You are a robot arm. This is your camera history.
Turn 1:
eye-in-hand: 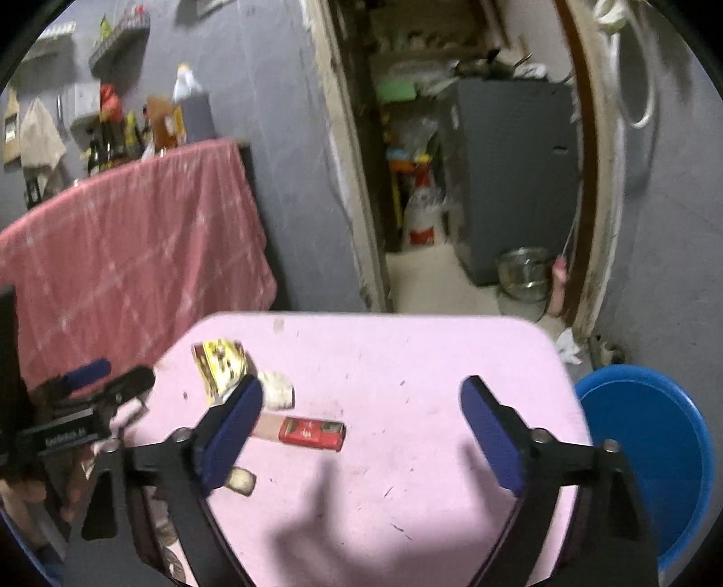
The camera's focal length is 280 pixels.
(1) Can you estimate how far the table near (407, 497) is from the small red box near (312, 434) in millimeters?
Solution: About 80 mm
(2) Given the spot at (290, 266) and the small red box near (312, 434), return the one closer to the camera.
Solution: The small red box near (312, 434)
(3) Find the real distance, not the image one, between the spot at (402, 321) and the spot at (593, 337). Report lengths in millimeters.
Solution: About 878 mm
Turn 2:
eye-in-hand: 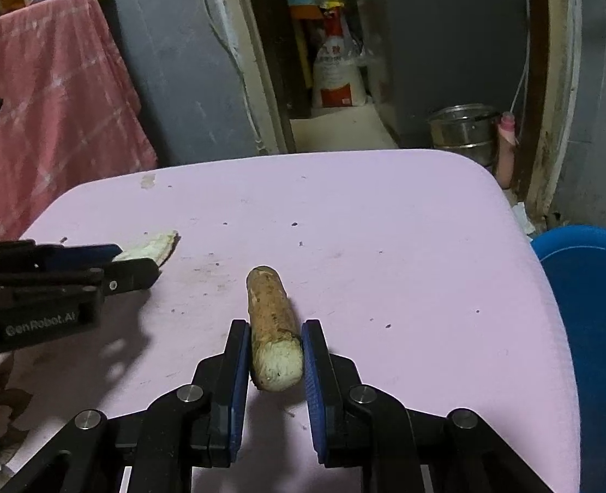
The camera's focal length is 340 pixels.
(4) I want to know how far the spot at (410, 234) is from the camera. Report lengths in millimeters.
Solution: About 185 mm
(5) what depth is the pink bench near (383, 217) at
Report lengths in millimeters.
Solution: About 199 mm
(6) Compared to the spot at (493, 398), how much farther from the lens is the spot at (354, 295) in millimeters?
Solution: About 53 mm
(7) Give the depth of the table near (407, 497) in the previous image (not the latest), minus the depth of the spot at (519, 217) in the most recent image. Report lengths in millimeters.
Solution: -669 mm
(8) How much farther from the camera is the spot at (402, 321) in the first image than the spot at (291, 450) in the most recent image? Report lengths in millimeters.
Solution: 171 mm
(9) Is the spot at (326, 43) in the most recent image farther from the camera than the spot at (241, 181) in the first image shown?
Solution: Yes
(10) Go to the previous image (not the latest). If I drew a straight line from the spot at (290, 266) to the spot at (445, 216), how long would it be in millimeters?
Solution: About 1085 mm
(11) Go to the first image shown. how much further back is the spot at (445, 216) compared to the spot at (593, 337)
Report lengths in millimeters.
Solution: About 809 mm
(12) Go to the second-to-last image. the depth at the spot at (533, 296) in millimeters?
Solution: About 818 mm
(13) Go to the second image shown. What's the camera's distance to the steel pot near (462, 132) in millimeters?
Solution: About 815 mm
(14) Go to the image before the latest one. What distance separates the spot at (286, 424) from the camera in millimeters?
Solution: About 190 mm
